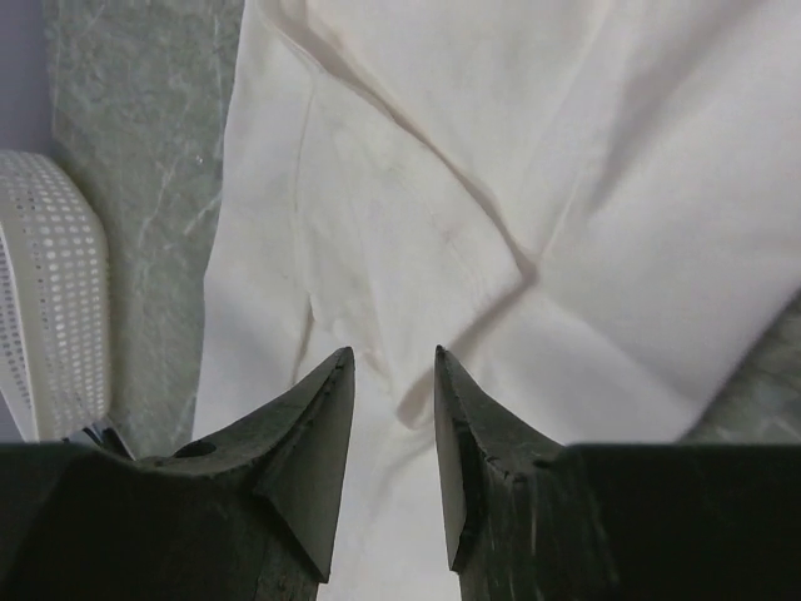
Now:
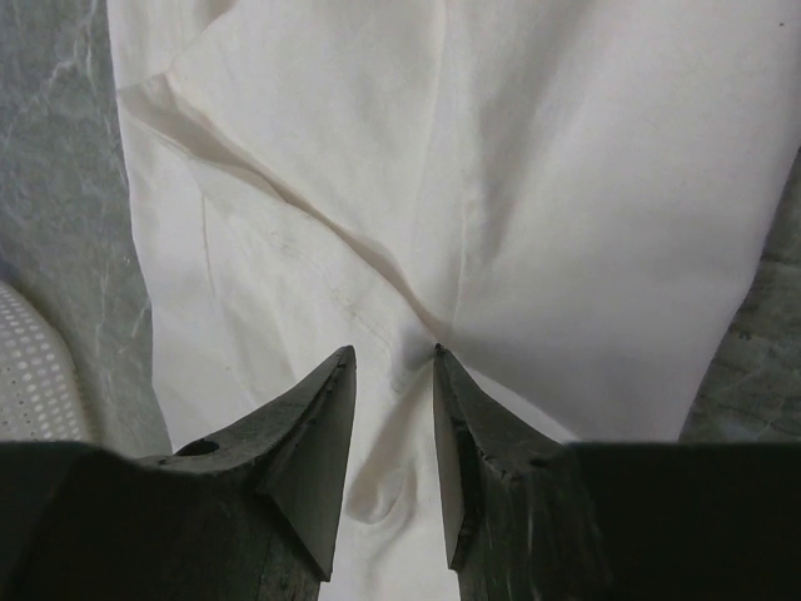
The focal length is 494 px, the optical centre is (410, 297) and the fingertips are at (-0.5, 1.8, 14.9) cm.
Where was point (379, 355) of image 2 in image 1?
[462, 280]
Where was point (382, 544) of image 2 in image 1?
[407, 455]
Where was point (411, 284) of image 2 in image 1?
[508, 223]
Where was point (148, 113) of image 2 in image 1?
[281, 20]
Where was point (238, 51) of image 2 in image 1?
out of view
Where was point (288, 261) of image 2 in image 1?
[389, 183]
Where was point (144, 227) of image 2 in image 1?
[238, 129]
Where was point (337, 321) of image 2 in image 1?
[428, 243]
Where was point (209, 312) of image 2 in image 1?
[285, 222]
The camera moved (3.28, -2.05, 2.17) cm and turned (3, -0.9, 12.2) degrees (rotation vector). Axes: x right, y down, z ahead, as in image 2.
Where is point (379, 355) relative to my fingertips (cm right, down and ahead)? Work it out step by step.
Same point in image 1: (462, 280)
Lens distortion: small
With the camera's turn undone = (462, 280) rotated by (-3, 0.9, -12.2) degrees = (468, 294)
Shift in x = 468 − 379 = 89 px
Pixels from centre = 468 − 410 = 58 px
Depth = (focal length × move right − pixels from centre × move ahead) / shift = (494 × 3.28 − 58 × 2.17) / 89 = (1620.32 − 125.86) / 89 = 1494.46 / 89 = 16.8 cm
Right of the camera = (x − centre x) × depth / focal length = (379 − 410) × 16.8 / 494 = -1.1 cm
Down from the camera = (y − centre y) × depth / focal length = (355 − 297) × 16.8 / 494 = 2.0 cm
Offset = (right, down, depth) − fingertips = (-1.1, 2.0, 16.8) − (-0.5, 1.8, 14.9) = (-0.6, 0.2, 1.9) cm
Would the fingertips close on that exact spot? maybe
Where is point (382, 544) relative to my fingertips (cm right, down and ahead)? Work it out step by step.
Same point in image 1: (407, 455)
Lens distortion: small
With the camera's turn undone = (407, 455) rotated by (-3, 0.9, -12.2) degrees = (452, 480)
Shift in x = 452 − 382 = 70 px
Pixels from centre = 452 − 410 = 42 px
Depth = (focal length × move right − pixels from centre × move ahead) / shift = (494 × 3.28 − 42 × 2.17) / 70 = (1620.32 − 91.14) / 70 = 1529.18 / 70 = 21.8 cm
Right of the camera = (x − centre x) × depth / focal length = (382 − 410) × 21.8 / 494 = -1.2 cm
Down from the camera = (y − centre y) × depth / focal length = (544 − 297) × 21.8 / 494 = 10.9 cm
Offset = (right, down, depth) − fingertips = (-1.2, 10.9, 21.8) − (-0.5, 1.8, 14.9) = (-0.7, 9.1, 6.9) cm
Would the fingertips close on that exact spot? no
